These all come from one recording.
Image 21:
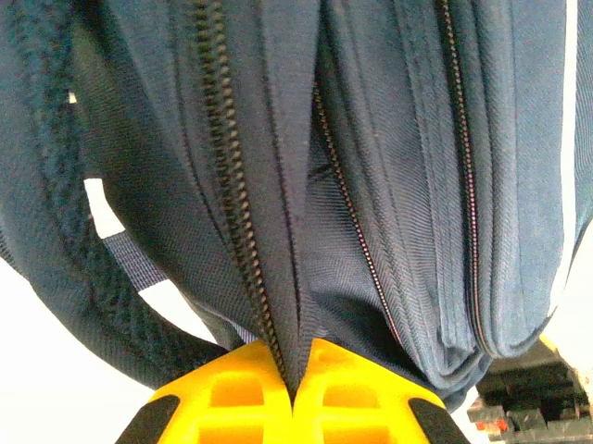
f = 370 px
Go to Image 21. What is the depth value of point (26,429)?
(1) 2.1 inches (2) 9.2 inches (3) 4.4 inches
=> 2
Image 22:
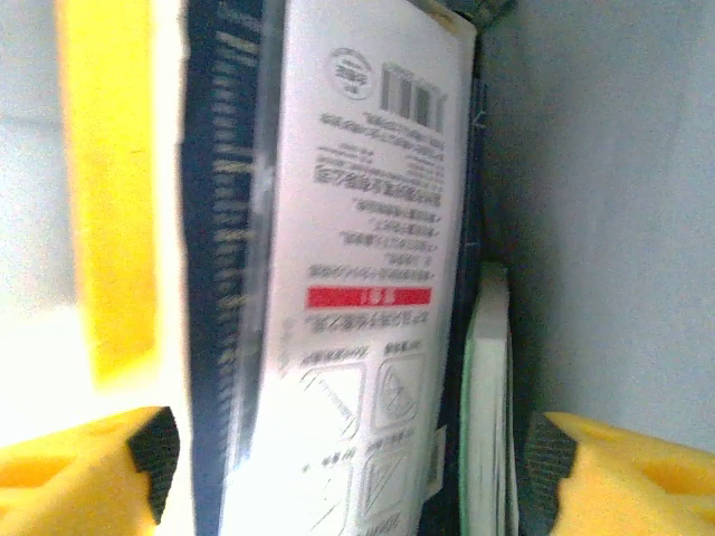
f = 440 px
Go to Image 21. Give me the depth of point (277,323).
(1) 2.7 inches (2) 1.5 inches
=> 1
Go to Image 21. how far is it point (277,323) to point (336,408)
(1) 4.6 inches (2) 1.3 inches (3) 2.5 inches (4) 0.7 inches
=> 4
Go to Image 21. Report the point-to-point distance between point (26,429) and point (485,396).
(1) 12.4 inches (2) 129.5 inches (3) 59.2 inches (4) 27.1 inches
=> 1
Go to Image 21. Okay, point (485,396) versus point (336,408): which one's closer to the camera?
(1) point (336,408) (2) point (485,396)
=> 1
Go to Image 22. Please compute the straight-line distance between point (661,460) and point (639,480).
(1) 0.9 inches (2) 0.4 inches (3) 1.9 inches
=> 2
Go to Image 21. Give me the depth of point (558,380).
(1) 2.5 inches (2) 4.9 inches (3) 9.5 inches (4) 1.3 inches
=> 3
